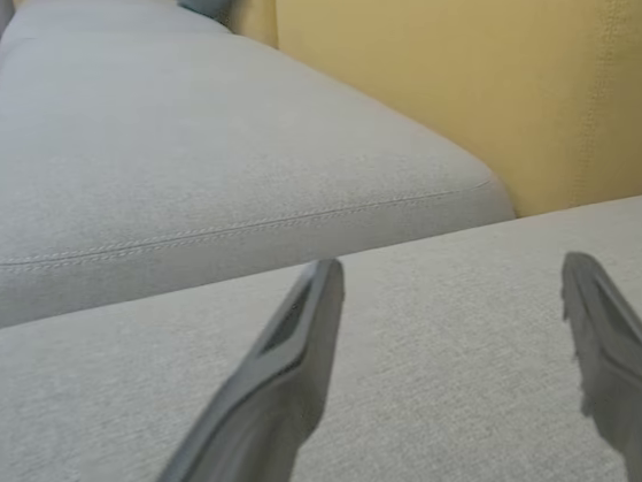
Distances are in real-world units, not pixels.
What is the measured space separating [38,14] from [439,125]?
142.6 cm

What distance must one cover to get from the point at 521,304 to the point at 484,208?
332mm

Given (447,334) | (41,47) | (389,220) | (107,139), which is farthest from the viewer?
(41,47)

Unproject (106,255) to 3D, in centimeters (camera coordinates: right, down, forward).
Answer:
(-16.6, 1.1, 49.1)

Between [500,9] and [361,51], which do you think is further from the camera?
[361,51]

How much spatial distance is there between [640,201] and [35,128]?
2.165ft

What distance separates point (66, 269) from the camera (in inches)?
18.96

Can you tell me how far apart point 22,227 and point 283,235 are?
20.4 cm

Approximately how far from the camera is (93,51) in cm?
113.5

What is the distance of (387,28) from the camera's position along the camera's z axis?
3.062 feet

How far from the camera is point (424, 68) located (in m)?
0.836

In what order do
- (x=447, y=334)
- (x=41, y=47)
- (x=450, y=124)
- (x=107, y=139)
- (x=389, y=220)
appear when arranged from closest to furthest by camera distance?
(x=447, y=334) → (x=389, y=220) → (x=107, y=139) → (x=450, y=124) → (x=41, y=47)

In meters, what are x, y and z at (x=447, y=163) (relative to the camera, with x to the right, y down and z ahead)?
(0.144, -0.089, 0.632)

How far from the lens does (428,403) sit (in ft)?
0.785

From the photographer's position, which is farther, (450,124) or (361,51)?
(361,51)

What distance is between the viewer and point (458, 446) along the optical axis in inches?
8.51

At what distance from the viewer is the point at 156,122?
2.251 feet

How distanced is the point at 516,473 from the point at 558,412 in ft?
0.129

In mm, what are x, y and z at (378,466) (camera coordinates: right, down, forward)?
(22, 84, 212)

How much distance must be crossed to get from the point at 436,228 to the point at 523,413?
1.215 ft

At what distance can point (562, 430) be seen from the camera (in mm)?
216

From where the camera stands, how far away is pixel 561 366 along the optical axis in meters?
0.252

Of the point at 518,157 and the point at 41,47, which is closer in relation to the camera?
the point at 518,157
